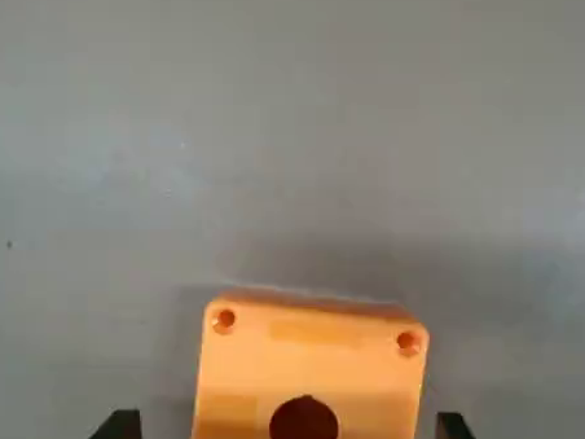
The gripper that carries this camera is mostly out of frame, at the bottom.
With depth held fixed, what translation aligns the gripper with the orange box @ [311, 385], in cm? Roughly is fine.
Right 1 cm; up 1 cm.
